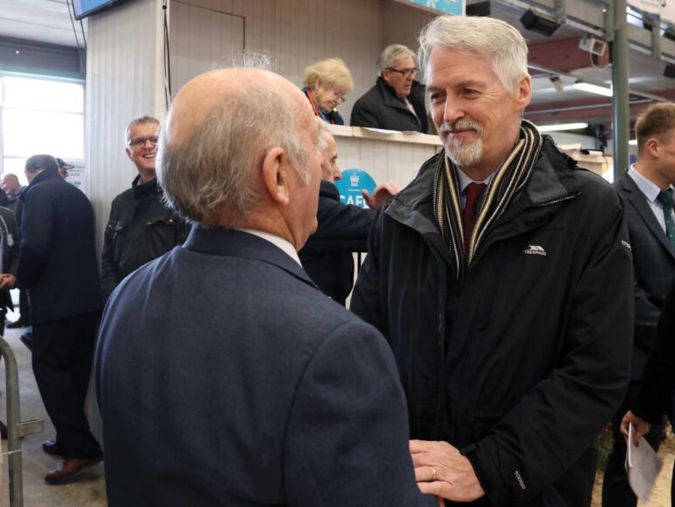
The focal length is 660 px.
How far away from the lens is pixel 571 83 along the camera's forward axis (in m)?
13.2

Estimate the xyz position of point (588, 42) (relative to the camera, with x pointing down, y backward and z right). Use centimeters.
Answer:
(-247, -760, 295)

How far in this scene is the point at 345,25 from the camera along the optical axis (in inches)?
228

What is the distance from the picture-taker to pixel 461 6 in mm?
4719

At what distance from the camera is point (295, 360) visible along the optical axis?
0.84m

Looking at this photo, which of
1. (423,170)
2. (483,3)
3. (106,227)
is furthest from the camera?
(483,3)

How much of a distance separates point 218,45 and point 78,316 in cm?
229

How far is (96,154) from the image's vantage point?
437 centimetres

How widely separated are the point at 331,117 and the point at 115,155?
1.34 metres

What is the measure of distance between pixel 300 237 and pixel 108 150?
3488 millimetres

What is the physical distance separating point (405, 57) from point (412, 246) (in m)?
2.84

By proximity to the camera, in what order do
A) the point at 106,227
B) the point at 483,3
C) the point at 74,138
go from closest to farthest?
the point at 106,227
the point at 483,3
the point at 74,138

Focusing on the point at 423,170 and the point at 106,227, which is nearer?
the point at 423,170

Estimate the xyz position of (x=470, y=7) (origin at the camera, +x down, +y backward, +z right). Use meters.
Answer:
(-2.30, -6.10, 1.25)

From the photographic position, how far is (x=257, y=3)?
17.3 ft

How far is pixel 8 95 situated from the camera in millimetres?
12035

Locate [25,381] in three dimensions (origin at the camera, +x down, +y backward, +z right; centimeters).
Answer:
(115, -608, -280)

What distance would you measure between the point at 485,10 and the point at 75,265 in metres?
4.18

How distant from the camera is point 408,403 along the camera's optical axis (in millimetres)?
1621

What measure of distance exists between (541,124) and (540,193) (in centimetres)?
1749

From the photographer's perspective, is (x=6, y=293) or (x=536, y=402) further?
(x=6, y=293)

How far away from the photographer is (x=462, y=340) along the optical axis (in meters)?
1.52
